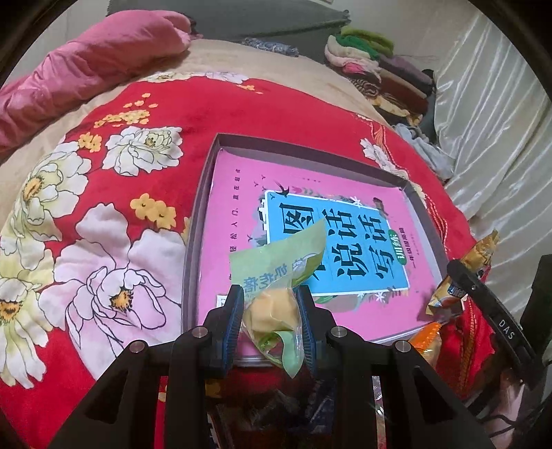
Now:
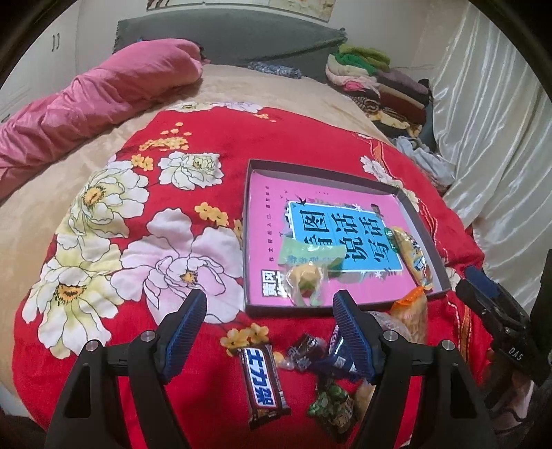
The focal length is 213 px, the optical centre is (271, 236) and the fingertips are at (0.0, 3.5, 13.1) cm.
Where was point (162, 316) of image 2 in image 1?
[85, 358]
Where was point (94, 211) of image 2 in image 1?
[29, 208]
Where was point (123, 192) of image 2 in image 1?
[61, 182]
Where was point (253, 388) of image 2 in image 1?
out of view
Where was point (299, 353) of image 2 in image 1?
[264, 419]
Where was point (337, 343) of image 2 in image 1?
[317, 405]
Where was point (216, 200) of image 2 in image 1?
[162, 190]
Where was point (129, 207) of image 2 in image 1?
[63, 202]
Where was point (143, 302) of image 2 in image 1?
[67, 334]
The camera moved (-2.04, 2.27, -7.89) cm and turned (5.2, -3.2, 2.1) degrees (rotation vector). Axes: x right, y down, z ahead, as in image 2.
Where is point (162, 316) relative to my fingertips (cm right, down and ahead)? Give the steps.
In image 1: (85, 358)
Lens distortion: too large to triangulate
Depth ≈ 16.0 cm
Right of the camera ≈ -9.6 cm
Down from the camera ≈ 7.0 cm
From the fingertips = (right, down, depth) − fingertips = (-9.6, 7.0, 16.0) − (0.0, 3.5, 13.1) = (-9.6, 3.5, 2.9) cm
If I closed now, would that point be between the fingertips? no
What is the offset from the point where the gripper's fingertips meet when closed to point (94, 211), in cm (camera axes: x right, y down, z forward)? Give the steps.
In image 1: (29, 208)
Lens distortion: too large to triangulate
Depth ≈ 20.3 cm
Right of the camera ≈ -22.9 cm
Down from the camera ≈ -3.2 cm
From the fingertips = (right, down, depth) − fingertips = (-22.9, -3.2, 20.3) − (0.0, 3.5, 13.1) = (-22.9, -6.7, 7.2) cm
If I closed now, would that point be between the fingertips? no
